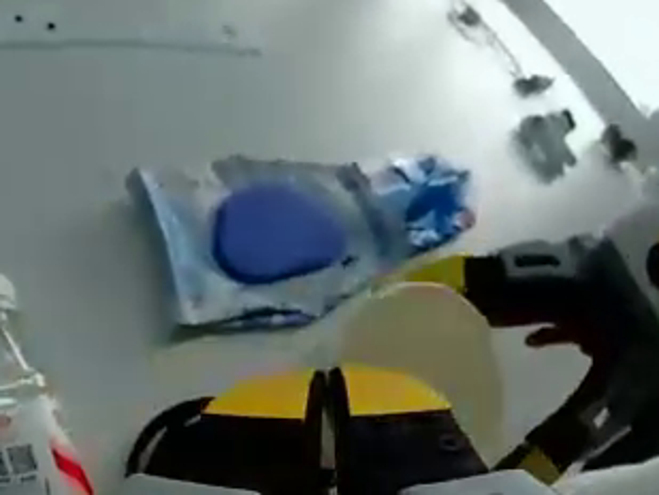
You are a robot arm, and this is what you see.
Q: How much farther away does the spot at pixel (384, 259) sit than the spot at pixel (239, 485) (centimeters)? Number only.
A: 30.6
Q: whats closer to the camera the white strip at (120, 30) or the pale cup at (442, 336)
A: pale cup
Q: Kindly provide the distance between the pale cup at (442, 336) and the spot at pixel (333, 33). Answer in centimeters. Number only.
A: 53.0
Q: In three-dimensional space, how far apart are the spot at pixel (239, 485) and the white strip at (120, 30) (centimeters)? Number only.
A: 40.8
